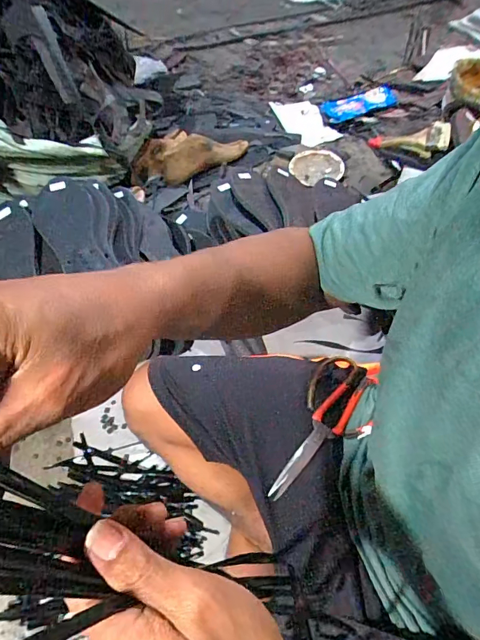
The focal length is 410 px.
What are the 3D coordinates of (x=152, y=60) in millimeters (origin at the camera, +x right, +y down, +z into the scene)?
(-271, -805, 1286)

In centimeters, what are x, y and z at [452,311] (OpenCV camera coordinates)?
(14.0, -0.5, 27.2)

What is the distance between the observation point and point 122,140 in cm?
96.2

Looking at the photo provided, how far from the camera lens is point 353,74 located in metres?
1.243

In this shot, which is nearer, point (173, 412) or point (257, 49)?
point (173, 412)

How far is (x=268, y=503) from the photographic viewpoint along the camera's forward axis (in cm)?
52.8

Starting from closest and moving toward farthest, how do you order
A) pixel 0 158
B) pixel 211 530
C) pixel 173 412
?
pixel 173 412 < pixel 211 530 < pixel 0 158

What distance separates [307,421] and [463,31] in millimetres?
1412

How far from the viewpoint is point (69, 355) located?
170mm

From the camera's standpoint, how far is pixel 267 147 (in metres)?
1.093

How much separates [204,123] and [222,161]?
0.172 m

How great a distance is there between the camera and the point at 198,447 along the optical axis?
0.561 metres

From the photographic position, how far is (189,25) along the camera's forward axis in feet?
4.621

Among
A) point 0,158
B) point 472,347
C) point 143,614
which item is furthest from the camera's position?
point 0,158

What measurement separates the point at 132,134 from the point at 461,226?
893mm

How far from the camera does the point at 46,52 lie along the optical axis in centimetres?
78.6

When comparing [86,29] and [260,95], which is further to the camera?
[260,95]

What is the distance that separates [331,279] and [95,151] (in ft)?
2.469

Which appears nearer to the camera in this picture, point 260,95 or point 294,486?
point 294,486

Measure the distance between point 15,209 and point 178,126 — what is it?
1.911ft

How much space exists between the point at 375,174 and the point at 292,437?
71.1cm

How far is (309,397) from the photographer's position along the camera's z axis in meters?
0.563

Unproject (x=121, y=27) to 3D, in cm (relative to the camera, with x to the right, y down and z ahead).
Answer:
(-27.6, -68.2, 96.6)
